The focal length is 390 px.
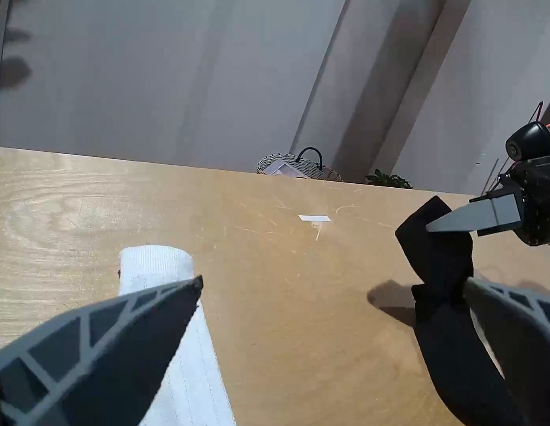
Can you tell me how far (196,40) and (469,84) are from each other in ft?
5.567

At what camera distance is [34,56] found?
145.5 cm

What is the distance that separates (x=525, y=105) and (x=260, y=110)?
2.561 m

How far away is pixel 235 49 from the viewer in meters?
1.606

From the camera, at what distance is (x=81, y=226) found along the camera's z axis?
13.70 inches

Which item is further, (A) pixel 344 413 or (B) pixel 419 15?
(B) pixel 419 15

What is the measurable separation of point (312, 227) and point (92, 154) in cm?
159.8

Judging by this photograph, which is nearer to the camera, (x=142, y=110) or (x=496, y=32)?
(x=142, y=110)

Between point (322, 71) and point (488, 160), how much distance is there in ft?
6.368

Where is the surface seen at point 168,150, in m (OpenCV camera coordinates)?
(-0.525, -0.300, 1.919)

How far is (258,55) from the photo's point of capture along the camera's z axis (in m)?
1.653

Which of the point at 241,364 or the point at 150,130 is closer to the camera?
the point at 241,364

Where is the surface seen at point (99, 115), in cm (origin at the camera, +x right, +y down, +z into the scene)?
(-77.3, -41.4, 169.9)

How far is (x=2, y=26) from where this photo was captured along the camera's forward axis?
4.241 feet

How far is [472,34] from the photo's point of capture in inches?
79.59

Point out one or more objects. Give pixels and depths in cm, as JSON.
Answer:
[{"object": "black sock", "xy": [460, 335], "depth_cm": 35.7}, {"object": "white sock", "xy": [192, 418], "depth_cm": 23.3}]

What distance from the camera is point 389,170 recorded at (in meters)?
2.426

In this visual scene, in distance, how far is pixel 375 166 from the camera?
8.327 feet
